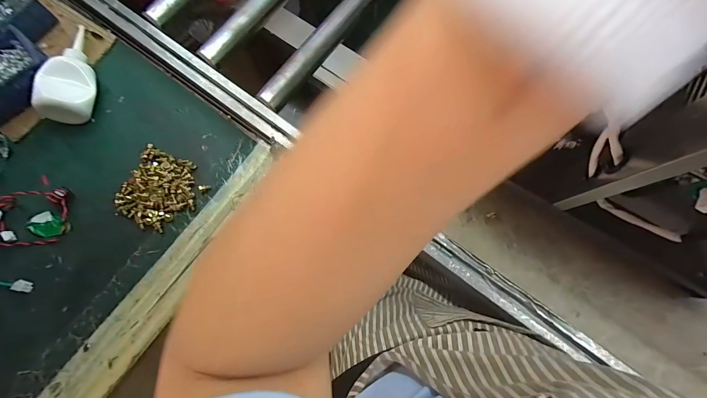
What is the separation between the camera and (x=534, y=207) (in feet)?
1.47

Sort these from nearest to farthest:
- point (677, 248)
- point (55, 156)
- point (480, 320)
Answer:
point (480, 320) → point (677, 248) → point (55, 156)

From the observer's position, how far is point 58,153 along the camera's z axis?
501mm

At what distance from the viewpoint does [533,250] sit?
1.435 feet

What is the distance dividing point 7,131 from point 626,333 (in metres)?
1.00

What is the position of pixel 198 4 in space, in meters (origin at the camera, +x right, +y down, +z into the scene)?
(-0.441, -0.554, 0.855)

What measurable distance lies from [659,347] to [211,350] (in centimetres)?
56.5

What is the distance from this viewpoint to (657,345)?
405 millimetres

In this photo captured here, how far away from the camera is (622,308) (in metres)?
0.41

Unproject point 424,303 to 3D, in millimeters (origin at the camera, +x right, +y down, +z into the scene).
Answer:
(111, 164, 471)

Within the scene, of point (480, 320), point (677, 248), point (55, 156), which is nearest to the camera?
point (480, 320)

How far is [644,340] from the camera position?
406mm

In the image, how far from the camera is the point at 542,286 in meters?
0.43

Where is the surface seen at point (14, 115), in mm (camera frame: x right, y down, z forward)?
(-554, -137, 490)

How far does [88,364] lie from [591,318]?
27.44 inches

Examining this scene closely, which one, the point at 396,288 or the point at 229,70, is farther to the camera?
the point at 229,70

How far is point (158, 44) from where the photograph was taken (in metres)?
0.56

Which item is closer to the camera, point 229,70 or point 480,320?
point 480,320

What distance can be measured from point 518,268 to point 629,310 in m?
0.15

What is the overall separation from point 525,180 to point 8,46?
34.20 inches

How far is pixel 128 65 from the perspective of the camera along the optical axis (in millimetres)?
534

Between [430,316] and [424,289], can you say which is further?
[424,289]

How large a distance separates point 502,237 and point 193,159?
48.7 centimetres
